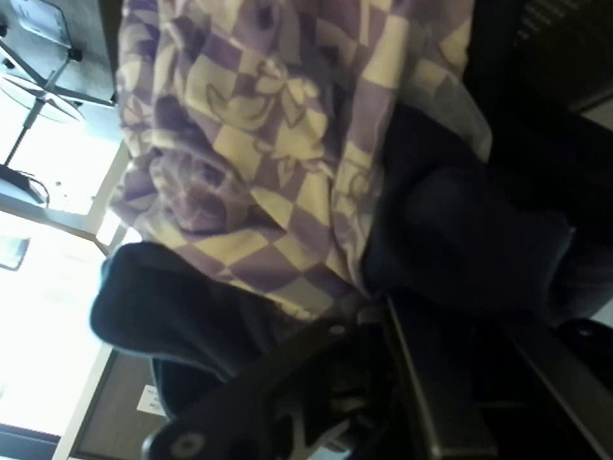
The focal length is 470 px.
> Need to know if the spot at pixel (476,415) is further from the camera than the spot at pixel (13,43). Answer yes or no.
no
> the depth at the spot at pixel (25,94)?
The spot at pixel (25,94) appears at a camera distance of 335.7 centimeters.
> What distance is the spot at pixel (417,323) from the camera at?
Looking through the camera, the spot at pixel (417,323) is about 11.4 centimeters away.
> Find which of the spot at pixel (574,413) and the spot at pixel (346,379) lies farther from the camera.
Comparing the spot at pixel (574,413) with the spot at pixel (346,379), the object at greater depth is the spot at pixel (346,379).
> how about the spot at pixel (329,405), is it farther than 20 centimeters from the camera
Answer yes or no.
no
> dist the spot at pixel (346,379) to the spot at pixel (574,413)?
Straight-line distance, the spot at pixel (346,379) to the spot at pixel (574,413): 5.2 centimeters.
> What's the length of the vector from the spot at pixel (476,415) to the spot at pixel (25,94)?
The spot at pixel (476,415) and the spot at pixel (25,94) are 392.6 centimeters apart.
